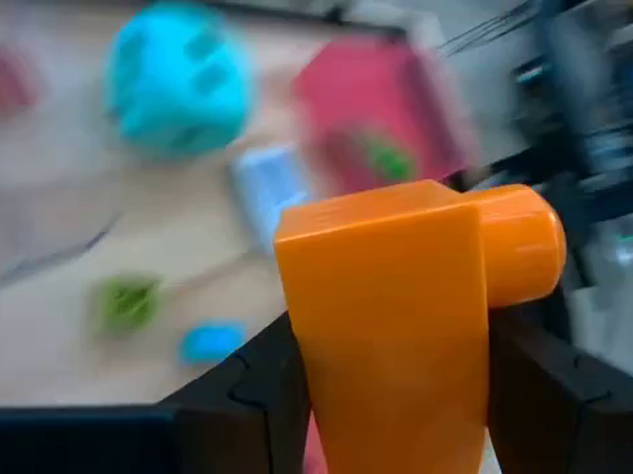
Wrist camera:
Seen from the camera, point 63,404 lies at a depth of 10.9 inches.
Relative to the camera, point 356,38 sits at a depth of 23.7 inches.
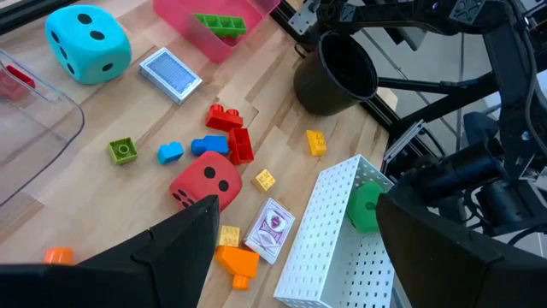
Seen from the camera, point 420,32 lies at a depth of 43.0 inches.
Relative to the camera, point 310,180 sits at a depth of 24.1 inches.
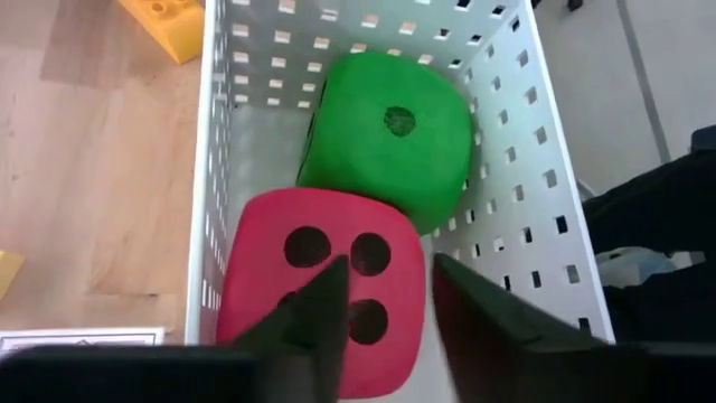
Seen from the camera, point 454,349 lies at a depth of 3.4 inches.
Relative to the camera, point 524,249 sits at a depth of 6.6 inches.
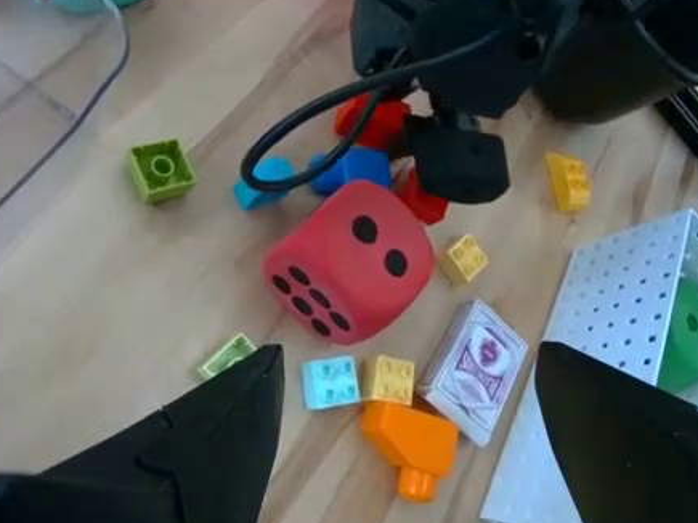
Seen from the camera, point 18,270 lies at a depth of 11.7 inches.
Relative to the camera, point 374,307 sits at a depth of 12.0 inches.
